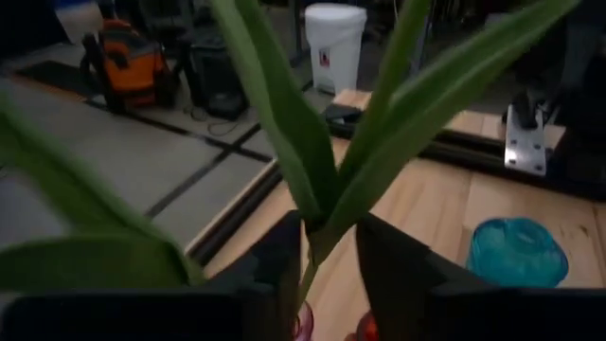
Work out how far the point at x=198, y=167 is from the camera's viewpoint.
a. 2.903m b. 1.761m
b. 1.761m

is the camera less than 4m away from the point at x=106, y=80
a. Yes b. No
a. Yes

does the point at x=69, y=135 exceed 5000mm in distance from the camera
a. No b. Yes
a. No

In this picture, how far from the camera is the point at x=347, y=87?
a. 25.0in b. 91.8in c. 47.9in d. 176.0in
b. 91.8in

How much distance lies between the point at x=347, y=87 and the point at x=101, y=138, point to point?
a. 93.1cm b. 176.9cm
b. 176.9cm

